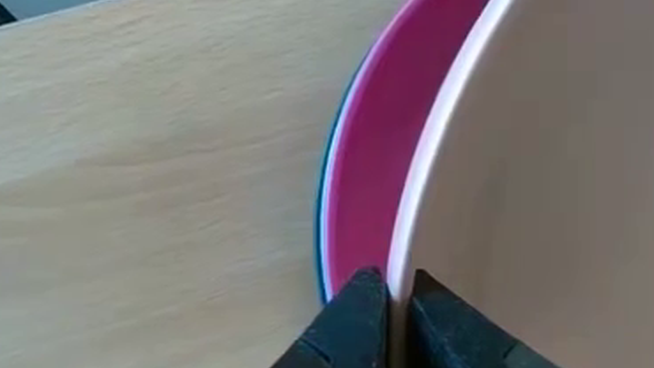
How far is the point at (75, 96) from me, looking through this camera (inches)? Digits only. 7.2
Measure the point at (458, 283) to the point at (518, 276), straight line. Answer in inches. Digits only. 0.6
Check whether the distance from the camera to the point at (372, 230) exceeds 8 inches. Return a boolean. False
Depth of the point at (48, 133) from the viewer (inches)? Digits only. 7.1
